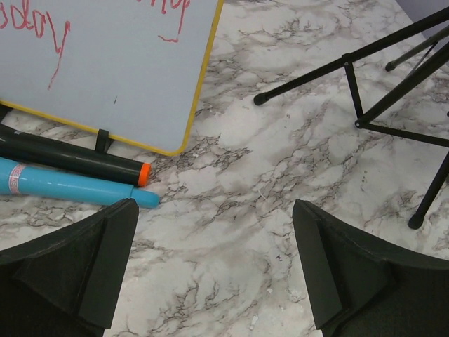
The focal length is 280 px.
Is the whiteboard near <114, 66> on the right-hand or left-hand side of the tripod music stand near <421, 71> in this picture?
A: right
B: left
B

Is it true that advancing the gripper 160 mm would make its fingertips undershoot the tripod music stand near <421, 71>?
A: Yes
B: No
A

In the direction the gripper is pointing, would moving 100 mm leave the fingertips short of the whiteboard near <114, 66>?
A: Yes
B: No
A

